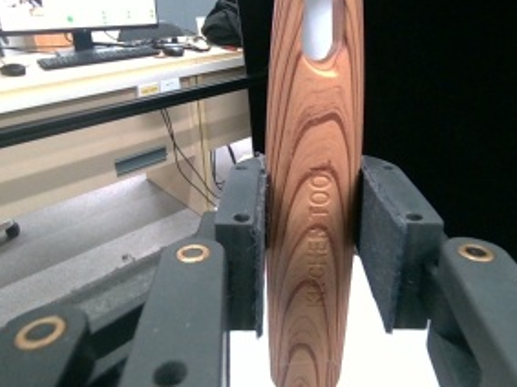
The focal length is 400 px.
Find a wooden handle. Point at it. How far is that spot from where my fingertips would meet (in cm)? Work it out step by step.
Where the fingertips would meet: pixel (304, 194), depth: about 11.4 cm
Wooden handle: pixel (315, 90), depth: about 9.3 cm
Ahead = object depth - fingertip depth = 9.3 - 11.4 = -2.1 cm
Right of the fingertips: about 0.1 cm
Down from the fingertips: about -2.6 cm
Total distance = sqrt(ahead^2 + right^2 + down^2) = sqrt((-2.1)^2 + 0.1^2 + (-2.6)^2) = 3.3 cm
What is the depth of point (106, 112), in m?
1.08
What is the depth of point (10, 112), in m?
1.20
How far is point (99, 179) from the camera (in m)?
1.51
